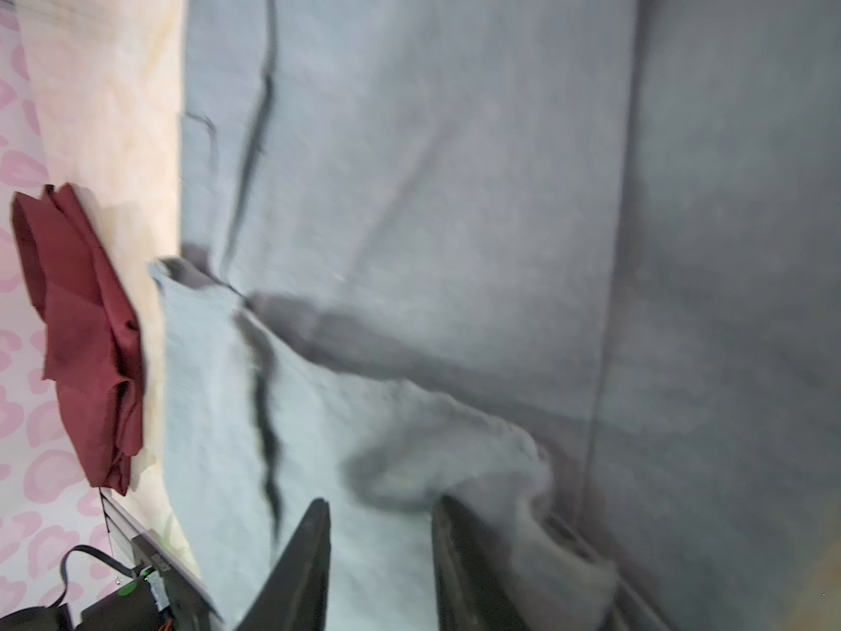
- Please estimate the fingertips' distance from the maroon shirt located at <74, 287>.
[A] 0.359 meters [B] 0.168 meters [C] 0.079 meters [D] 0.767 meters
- [A] 0.359 meters
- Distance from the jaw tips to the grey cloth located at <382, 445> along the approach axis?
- 0.016 meters
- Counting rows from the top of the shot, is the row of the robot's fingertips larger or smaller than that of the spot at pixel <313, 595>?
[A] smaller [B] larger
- [A] smaller
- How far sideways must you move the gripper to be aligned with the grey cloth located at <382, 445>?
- right by 0.003 meters
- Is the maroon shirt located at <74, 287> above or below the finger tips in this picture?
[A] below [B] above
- [B] above
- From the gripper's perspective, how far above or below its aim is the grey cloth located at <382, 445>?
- up by 0.008 meters
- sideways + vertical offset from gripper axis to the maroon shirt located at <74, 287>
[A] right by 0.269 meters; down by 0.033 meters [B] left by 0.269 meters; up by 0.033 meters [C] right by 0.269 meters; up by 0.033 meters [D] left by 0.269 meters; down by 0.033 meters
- [D] left by 0.269 meters; down by 0.033 meters
